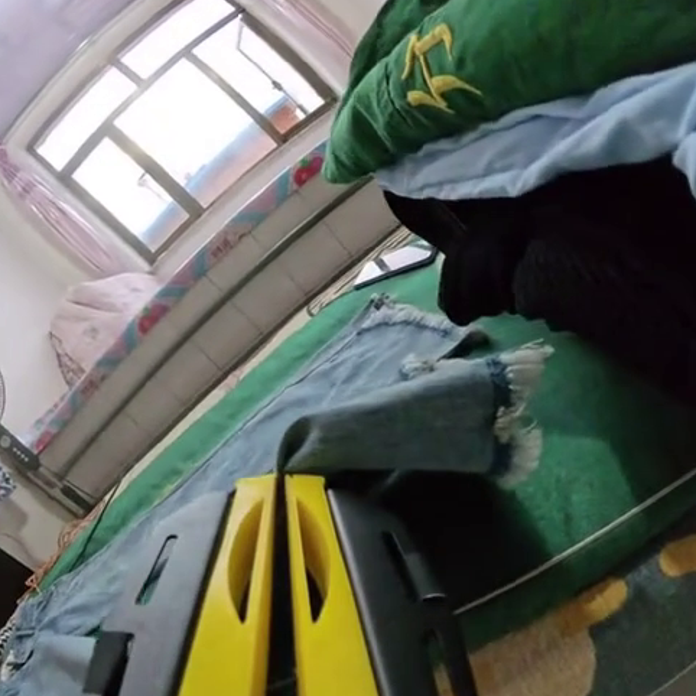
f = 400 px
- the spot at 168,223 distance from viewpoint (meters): 3.82
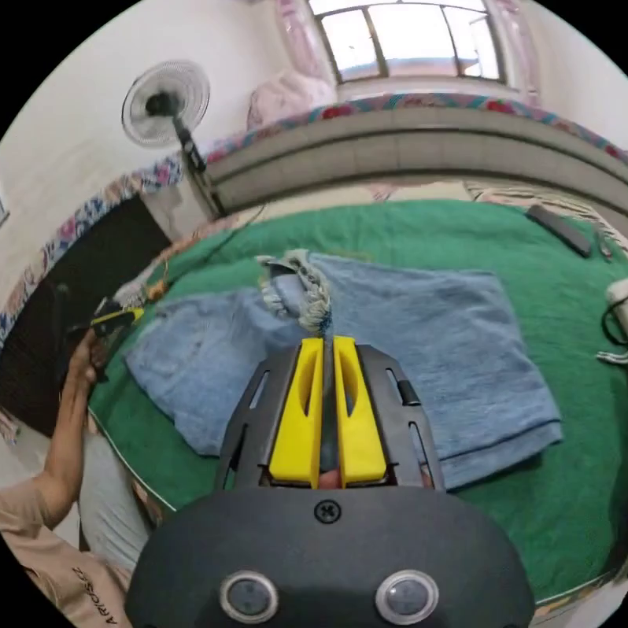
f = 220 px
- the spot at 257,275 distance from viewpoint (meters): 0.63
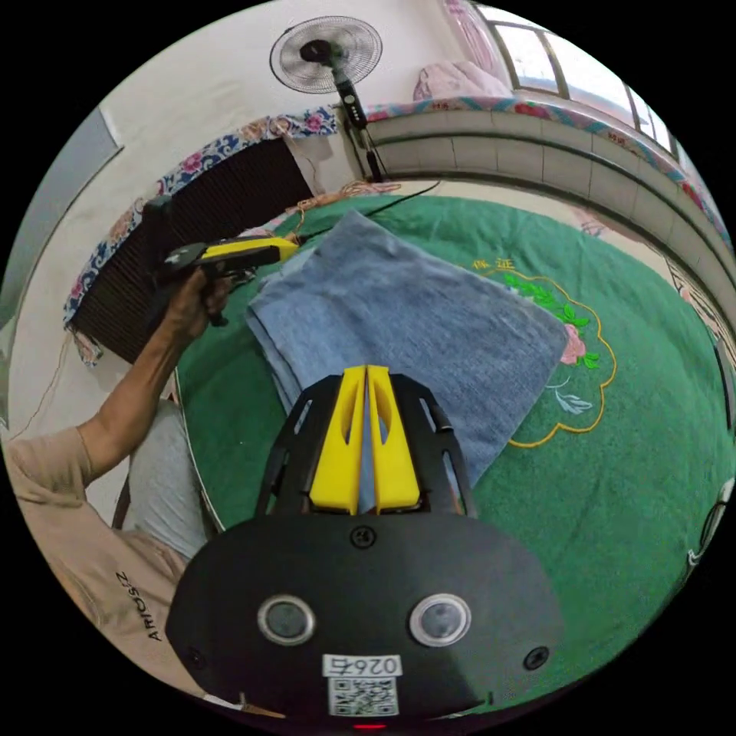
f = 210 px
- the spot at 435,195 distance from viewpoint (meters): 0.55
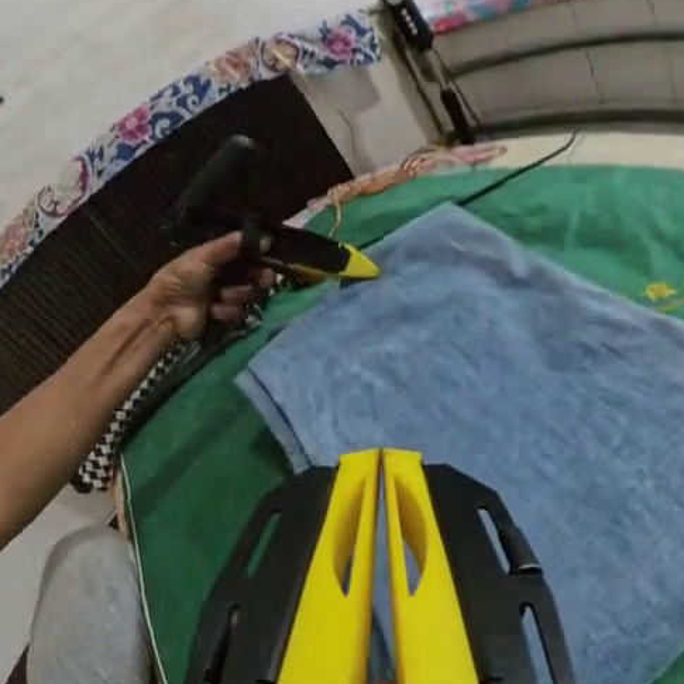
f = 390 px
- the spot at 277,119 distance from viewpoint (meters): 1.37
